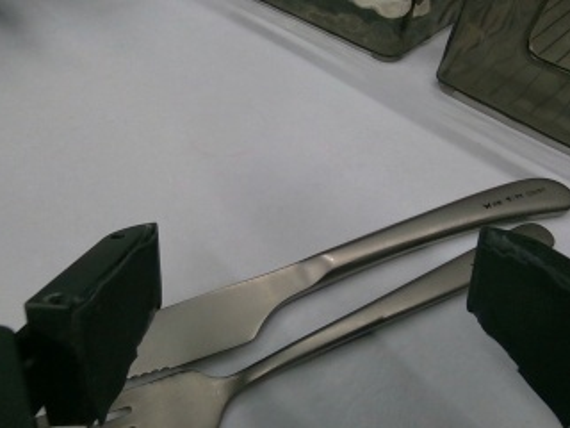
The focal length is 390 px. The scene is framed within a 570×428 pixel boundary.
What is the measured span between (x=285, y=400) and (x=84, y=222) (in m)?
0.104

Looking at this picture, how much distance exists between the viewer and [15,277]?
0.138 metres

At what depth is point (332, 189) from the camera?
16.3 cm

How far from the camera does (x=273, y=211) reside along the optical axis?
0.156m

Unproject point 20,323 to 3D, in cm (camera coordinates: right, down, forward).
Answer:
(-8.9, 3.7, 12.7)

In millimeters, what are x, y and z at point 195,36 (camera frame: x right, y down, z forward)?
(-57, -112, 241)

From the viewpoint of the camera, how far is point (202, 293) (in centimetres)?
13.4

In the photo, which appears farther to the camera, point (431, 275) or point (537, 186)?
point (537, 186)

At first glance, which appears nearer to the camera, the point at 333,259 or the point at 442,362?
the point at 442,362

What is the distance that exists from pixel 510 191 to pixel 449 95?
70mm

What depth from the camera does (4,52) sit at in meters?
0.234

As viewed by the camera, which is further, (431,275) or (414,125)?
(414,125)

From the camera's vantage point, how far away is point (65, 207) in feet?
0.518

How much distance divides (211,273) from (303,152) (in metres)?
0.072

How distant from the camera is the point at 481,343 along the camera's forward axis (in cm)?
12.3

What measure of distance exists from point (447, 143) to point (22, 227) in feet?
0.612

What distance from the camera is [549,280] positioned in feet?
0.234

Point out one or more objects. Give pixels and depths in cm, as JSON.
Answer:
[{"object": "fork", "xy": [344, 332], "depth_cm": 12.2}, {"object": "knife", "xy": [326, 275], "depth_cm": 13.6}]
